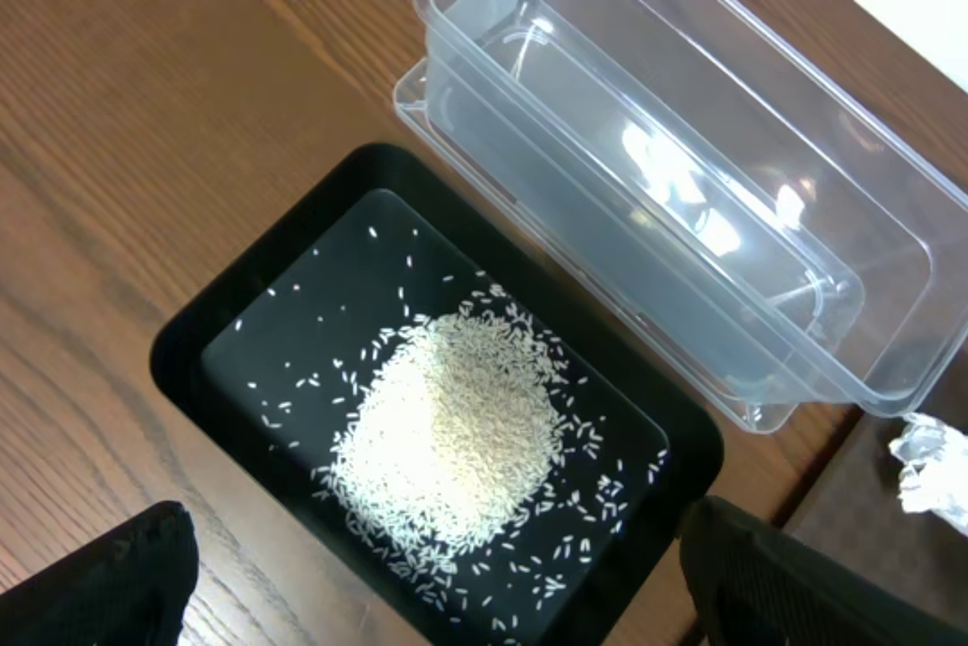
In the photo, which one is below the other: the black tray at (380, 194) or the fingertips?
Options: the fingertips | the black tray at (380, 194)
the fingertips
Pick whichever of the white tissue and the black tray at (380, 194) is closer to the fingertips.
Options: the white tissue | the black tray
the black tray
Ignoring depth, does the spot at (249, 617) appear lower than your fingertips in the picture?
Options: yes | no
yes
